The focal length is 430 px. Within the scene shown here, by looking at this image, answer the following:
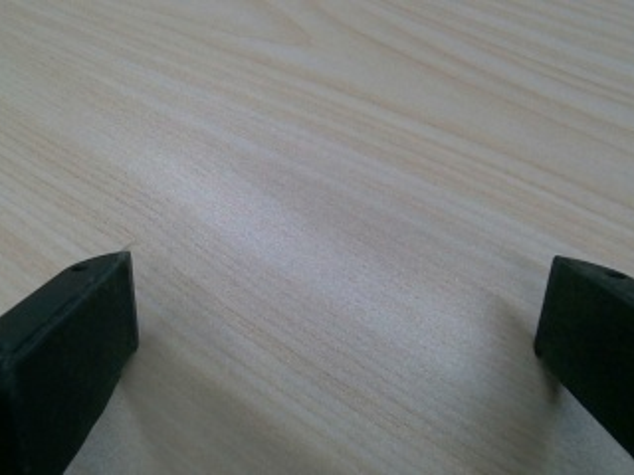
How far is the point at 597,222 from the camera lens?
4.64 inches

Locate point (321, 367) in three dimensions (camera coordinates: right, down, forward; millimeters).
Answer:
(1, 29, 98)

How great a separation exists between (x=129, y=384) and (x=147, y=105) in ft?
0.274

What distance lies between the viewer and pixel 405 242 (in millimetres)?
113

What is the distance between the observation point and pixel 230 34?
146 millimetres

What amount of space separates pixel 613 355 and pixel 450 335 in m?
0.036

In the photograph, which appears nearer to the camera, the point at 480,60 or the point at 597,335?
the point at 597,335

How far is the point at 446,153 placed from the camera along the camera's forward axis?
0.415 feet

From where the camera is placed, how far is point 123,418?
9.1 centimetres

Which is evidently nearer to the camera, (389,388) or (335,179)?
(389,388)

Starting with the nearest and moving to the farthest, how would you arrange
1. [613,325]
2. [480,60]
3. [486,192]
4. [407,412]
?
[613,325] → [407,412] → [486,192] → [480,60]

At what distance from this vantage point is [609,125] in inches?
5.25

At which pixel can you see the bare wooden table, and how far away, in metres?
(319, 167), 0.123 metres

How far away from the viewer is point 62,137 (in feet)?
0.406

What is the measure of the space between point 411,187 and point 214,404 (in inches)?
2.97

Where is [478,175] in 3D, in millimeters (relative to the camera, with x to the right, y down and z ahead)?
(45, -18, 124)

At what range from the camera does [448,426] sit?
94 millimetres

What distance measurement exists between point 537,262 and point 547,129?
4.5 cm
